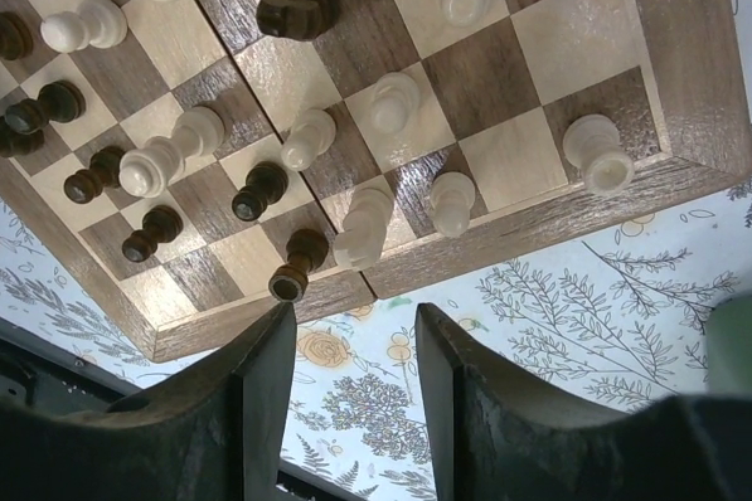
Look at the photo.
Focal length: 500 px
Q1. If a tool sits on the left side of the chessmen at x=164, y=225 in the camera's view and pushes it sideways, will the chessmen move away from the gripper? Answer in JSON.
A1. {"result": "no"}

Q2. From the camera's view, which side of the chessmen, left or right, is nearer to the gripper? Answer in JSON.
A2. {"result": "right"}

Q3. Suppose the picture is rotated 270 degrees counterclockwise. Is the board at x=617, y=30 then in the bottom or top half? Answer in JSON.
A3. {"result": "bottom"}

